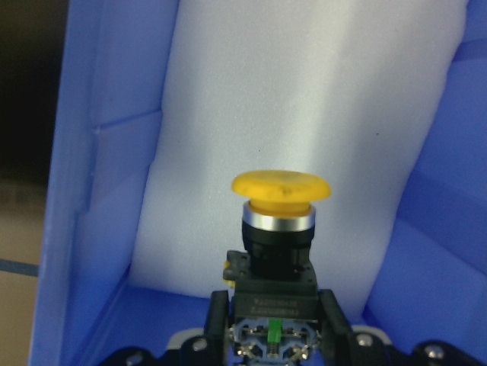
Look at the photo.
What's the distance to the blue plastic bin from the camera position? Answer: 0.208 m
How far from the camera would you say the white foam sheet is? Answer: 0.227 m
